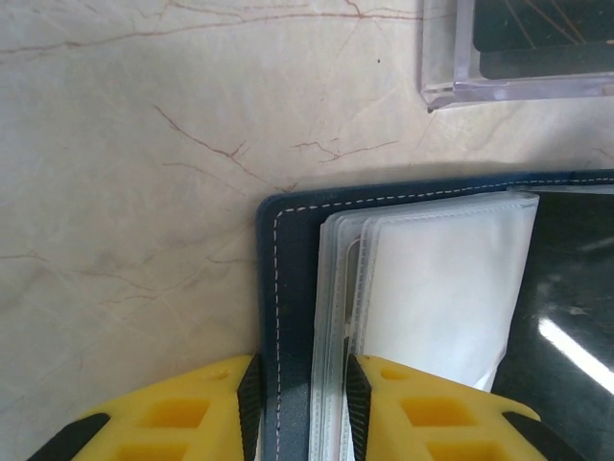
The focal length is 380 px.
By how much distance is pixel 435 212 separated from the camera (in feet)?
0.294

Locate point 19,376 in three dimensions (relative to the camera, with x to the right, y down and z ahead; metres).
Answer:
(-0.052, 0.027, 0.069)

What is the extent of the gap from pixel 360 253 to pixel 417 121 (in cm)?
3.6

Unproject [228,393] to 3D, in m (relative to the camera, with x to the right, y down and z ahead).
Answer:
(-0.013, 0.030, 0.069)

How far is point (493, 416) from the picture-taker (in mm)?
61

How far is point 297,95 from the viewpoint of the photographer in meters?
0.077

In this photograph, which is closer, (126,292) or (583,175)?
(126,292)

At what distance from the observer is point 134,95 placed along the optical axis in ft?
0.210

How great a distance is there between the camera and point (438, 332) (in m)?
0.102

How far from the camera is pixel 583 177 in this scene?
122mm

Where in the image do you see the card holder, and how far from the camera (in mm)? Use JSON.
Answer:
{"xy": [289, 289], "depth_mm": 84}

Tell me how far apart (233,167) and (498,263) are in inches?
3.03

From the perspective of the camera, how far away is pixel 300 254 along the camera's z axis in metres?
0.083

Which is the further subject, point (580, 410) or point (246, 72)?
point (580, 410)

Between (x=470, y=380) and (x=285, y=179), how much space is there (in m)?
0.087

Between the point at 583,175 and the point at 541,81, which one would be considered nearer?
the point at 541,81

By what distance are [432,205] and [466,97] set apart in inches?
1.14

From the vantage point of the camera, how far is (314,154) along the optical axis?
0.082m
